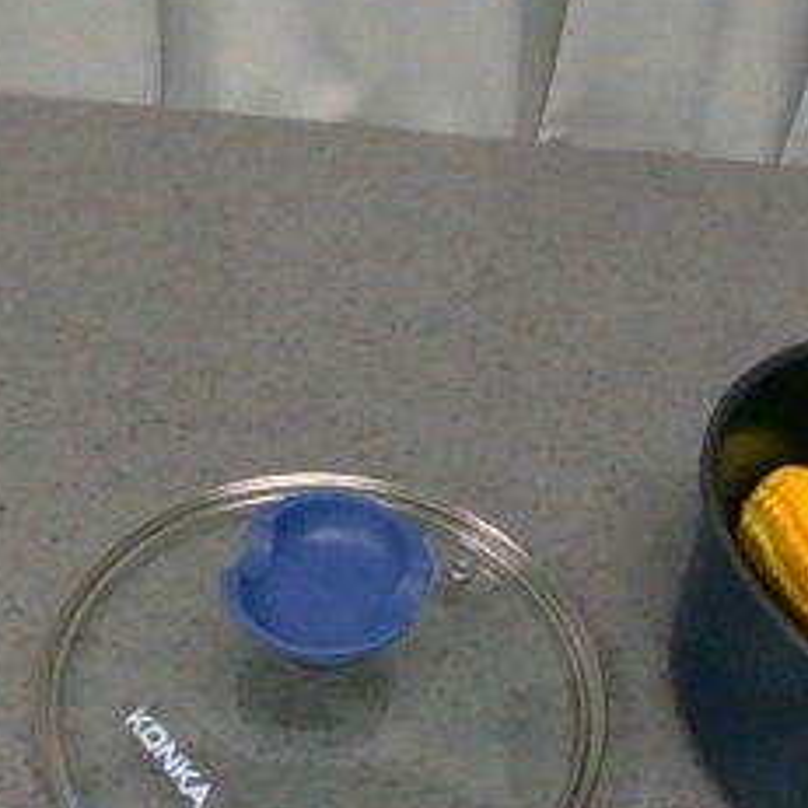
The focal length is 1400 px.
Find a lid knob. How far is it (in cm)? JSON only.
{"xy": [330, 578], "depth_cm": 40.6}
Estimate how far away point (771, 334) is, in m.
0.60
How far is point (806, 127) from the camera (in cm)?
71.1
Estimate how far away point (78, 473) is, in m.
0.50
